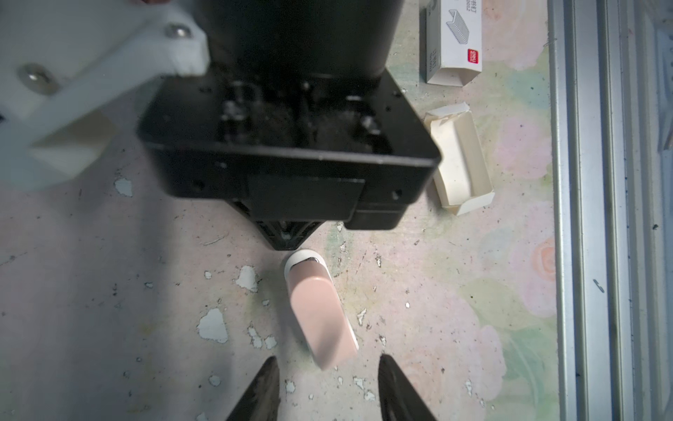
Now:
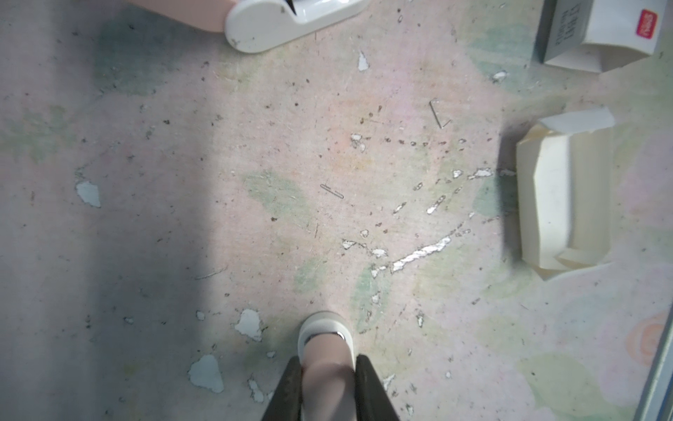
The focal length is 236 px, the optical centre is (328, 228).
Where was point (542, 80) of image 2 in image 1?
[429, 92]
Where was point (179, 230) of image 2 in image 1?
[191, 208]
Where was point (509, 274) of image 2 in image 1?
[436, 219]
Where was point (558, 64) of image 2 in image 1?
[435, 83]
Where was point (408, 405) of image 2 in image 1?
[381, 336]
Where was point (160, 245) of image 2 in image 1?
[177, 221]
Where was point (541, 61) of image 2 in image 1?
[425, 82]
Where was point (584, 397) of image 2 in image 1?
[515, 313]
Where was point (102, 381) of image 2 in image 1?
[123, 343]
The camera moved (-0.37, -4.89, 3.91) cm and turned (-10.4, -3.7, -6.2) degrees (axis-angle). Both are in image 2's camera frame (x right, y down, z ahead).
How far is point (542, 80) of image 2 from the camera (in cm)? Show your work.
Match in image 1: (429, 92)
Lens distortion: small, but non-square pixels can throw off triangulation
Depth: about 10.9 cm
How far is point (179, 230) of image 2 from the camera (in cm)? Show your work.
Match in image 1: (191, 208)
Lens distortion: small
Without the rotation = (191, 208) rotated by (10.4, 3.7, 6.2) degrees = (211, 151)
Disparity in y = 151 - 230 = -79 px
Pixels from centre = 151 - 228 = -77 px
Depth = (focal length * move down - pixels from centre * move ahead) / disparity = (236 * (-4.89) - (-77) * 3.91) / (-79) = (-1154.04 - (-301.07)) / (-79) = -852.97 / (-79) = 10.8 cm
